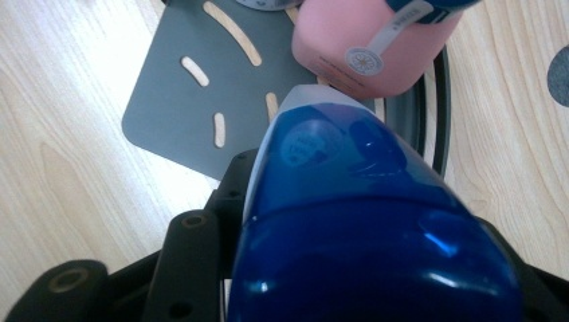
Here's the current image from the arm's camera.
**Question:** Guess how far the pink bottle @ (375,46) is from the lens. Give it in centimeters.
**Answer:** Around 11.9 cm

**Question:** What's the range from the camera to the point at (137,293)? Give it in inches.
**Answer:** Around 2.8 in

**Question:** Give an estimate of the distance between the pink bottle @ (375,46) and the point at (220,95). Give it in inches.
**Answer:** Around 4.9 in

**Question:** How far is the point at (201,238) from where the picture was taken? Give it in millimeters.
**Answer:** Around 74 mm

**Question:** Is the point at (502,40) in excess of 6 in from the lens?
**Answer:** Yes

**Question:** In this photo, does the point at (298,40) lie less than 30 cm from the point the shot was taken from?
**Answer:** Yes

